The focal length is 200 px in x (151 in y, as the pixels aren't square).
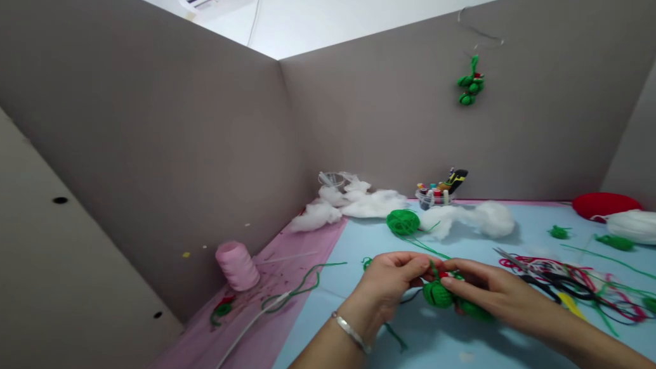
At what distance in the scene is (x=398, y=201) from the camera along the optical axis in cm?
59.1

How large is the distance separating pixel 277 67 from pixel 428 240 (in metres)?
0.727

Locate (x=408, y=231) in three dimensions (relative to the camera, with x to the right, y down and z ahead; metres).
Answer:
(0.176, 0.137, 0.440)

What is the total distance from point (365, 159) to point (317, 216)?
287 mm

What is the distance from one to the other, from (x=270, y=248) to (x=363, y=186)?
1.162 ft

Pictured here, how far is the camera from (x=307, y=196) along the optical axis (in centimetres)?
67.9

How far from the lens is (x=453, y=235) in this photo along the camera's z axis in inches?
17.57

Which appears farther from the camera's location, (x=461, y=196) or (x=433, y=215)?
(x=461, y=196)

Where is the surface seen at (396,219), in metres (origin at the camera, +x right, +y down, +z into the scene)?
(0.154, 0.106, 0.453)

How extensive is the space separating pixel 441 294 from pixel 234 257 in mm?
307

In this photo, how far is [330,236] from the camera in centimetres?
50.3

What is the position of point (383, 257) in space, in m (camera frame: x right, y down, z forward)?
(0.077, 0.134, 0.282)

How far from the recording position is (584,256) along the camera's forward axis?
352 mm

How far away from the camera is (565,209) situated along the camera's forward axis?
49.9cm

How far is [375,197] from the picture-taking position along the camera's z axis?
0.587 m

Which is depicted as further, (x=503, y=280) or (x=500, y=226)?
(x=500, y=226)

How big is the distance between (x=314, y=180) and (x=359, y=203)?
0.606 feet

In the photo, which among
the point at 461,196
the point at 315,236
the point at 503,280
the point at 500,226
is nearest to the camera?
the point at 503,280

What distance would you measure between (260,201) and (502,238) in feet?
2.108

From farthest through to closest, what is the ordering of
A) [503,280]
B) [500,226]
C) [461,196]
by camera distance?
[461,196], [500,226], [503,280]

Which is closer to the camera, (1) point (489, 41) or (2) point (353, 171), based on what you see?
(1) point (489, 41)

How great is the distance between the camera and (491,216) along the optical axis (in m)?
0.404

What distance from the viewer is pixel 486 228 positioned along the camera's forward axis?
1.345 feet
